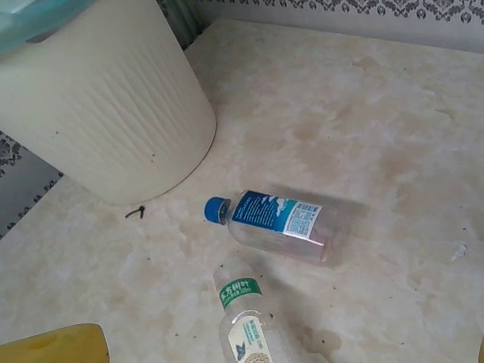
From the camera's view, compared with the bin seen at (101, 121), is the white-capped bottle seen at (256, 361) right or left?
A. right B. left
A
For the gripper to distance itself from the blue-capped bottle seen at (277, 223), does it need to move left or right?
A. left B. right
B
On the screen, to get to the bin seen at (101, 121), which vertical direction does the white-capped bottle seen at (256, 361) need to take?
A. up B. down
A
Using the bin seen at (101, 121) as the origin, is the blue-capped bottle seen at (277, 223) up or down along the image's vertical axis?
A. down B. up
A
